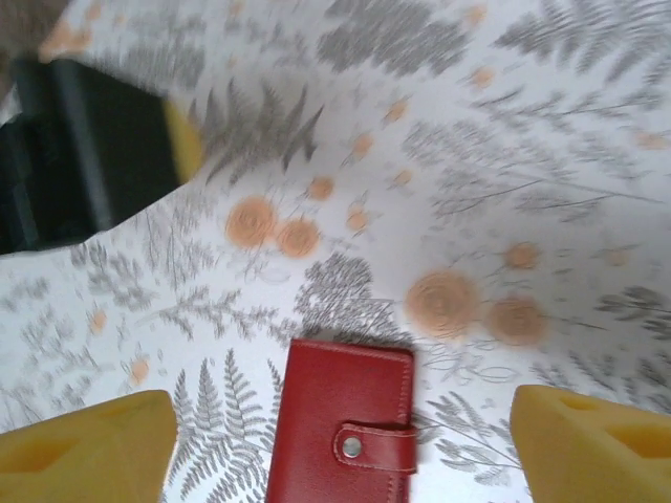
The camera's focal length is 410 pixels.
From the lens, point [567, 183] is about 24.5 cm away.
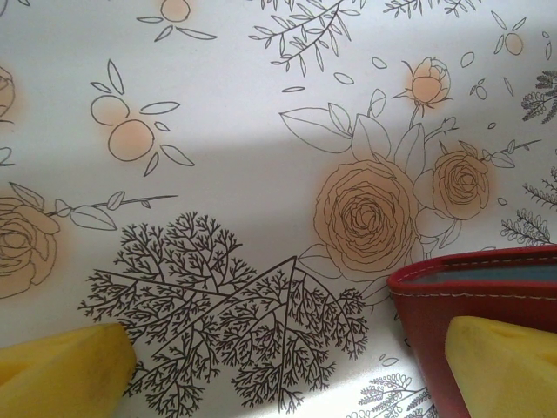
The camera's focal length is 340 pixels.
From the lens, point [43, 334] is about 8.8 cm away.
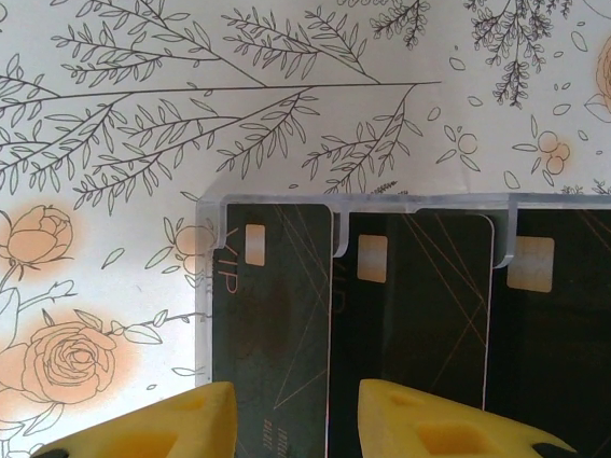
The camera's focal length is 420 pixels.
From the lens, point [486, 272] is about 8.1 cm away.
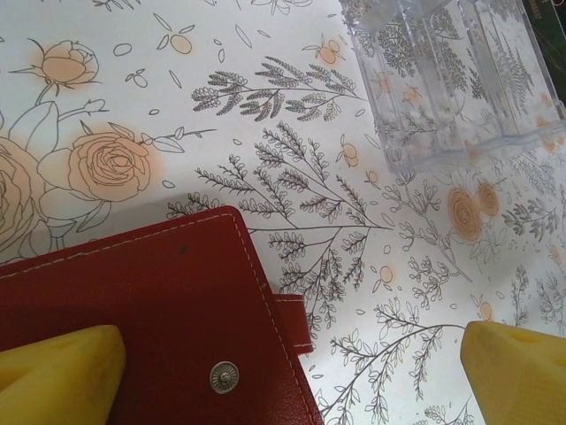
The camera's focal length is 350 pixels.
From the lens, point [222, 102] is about 15.4 cm away.
